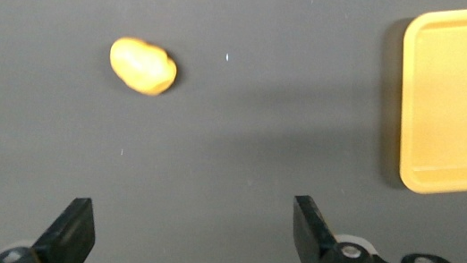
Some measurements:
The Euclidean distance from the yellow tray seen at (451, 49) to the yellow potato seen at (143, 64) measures 0.433 m.
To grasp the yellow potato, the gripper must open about 0.063 m.
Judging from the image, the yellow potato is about 0.091 m long.
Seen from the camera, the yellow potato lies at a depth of 0.456 m.
